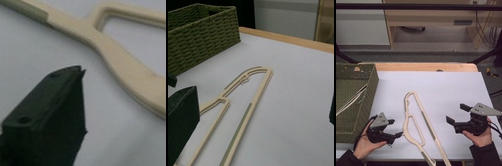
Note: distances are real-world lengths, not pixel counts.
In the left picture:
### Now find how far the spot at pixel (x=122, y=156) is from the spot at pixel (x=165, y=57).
Roughly 6.6 centimetres.

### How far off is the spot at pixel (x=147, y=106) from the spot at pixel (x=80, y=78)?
Straight line: 7.3 centimetres.

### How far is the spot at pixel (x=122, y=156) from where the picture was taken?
Depth: 15.0 centimetres.

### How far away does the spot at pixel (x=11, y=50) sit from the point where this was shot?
Estimated at 19.3 centimetres.

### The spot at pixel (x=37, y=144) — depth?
Depth: 7.1 centimetres.

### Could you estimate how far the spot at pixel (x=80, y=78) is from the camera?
It's roughly 9.8 centimetres from the lens.

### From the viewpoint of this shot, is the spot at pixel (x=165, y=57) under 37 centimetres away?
Yes.

